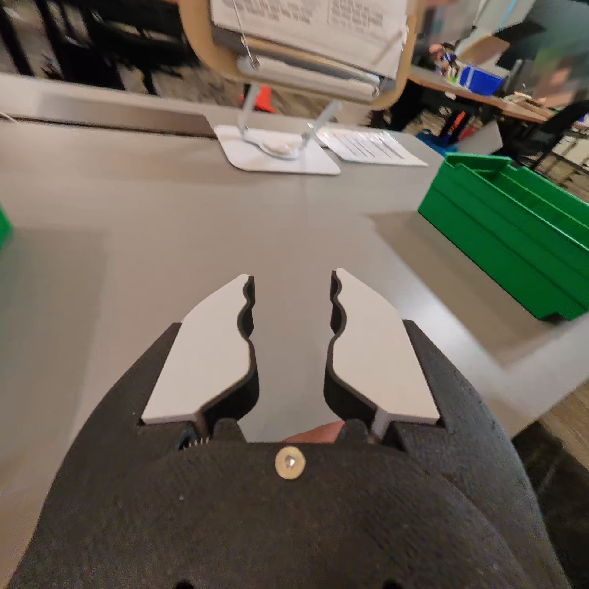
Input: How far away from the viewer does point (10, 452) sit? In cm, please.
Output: I'd say 14.7 cm.
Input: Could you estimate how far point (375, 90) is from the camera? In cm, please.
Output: Looks like 37.6 cm.
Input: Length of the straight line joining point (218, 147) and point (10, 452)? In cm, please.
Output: Somewhere around 47.5 cm.
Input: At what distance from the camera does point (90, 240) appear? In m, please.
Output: Close to 0.255 m.
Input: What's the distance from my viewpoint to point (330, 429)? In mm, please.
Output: That's 194 mm.
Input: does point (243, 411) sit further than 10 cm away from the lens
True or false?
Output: False
